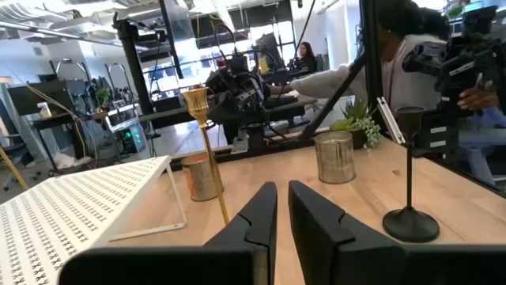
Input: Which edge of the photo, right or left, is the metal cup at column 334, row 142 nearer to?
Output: Right
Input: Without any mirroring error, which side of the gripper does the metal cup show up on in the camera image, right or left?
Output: Right
